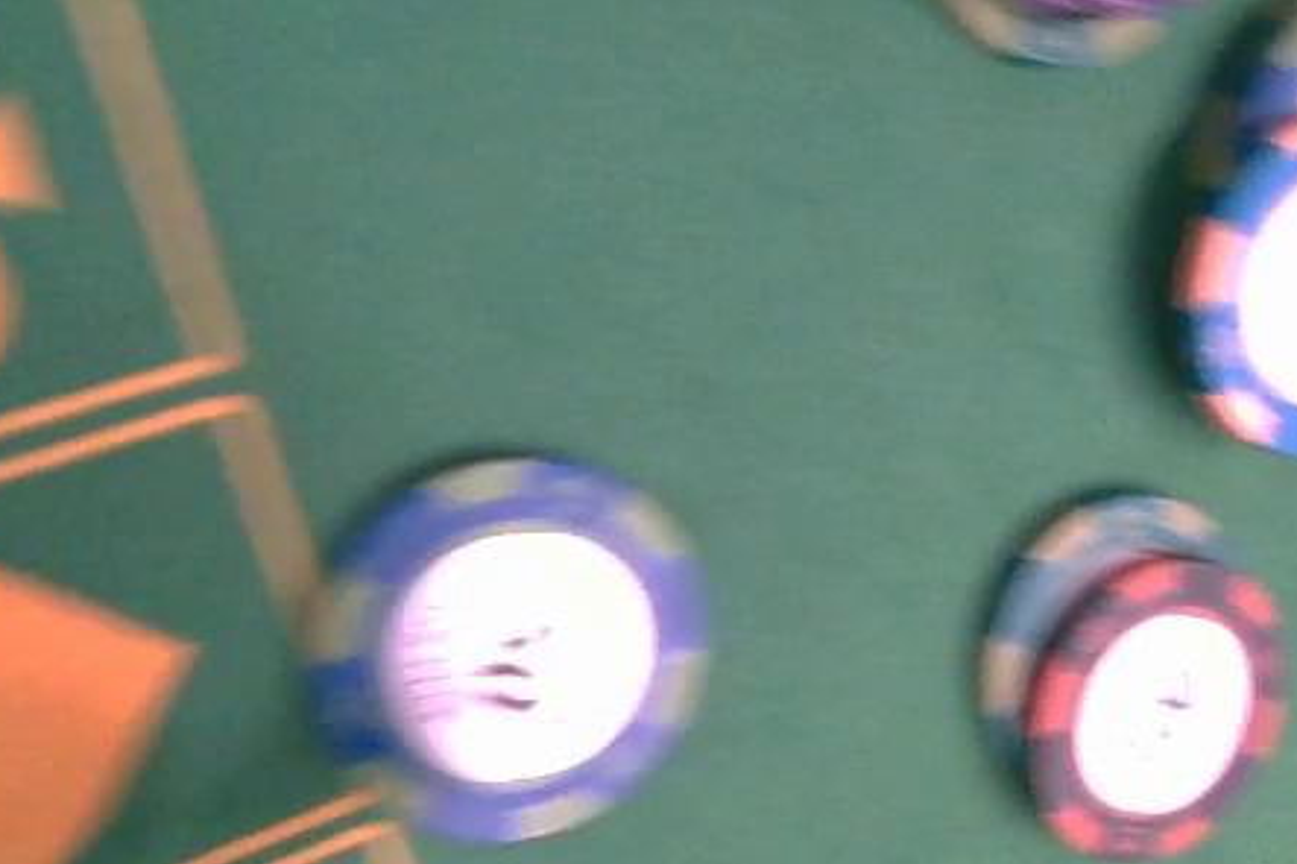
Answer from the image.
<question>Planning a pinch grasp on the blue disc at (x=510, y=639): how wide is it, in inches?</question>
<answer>1.6 in</answer>
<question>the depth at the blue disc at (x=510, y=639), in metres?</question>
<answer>0.115 m</answer>
